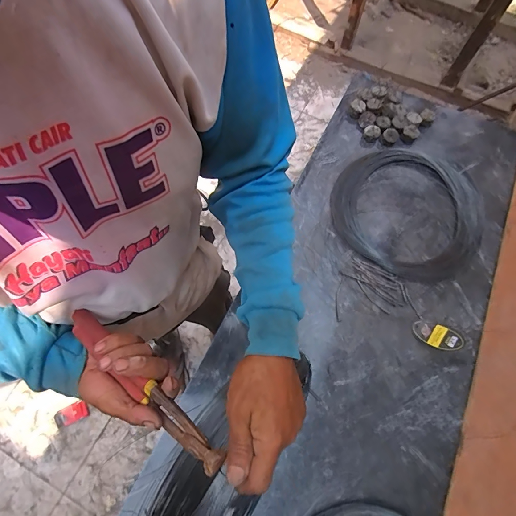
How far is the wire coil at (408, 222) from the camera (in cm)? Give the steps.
Opposite edges: (330, 209), (482, 209)
Actual span ≈ 32.0 cm
Span in pixels = 482 - 330 = 152 px
Focal length ≈ 320 px
Distance from the camera = focal length × actual span / span in pixels = 320 × 32.0 / 152 = 67.4 cm
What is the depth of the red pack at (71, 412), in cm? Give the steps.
Opposite edges: (55, 422), (88, 406)
Actual span ≈ 14.1 cm
Span in pixels = √((88 - 55)² + (422 - 406)²) = 37 px
Distance from the camera = focal length × actual span / span in pixels = 320 × 14.1 / 37 = 121.9 cm
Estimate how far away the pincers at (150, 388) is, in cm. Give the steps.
Opposite edges: (72, 316), (220, 468)
Actual span ≈ 21.7 cm
Span in pixels = √((220 - 72)² + (468 - 316)²) = 212 px
Distance from the camera = focal length × actual span / span in pixels = 320 × 21.7 / 212 = 32.8 cm
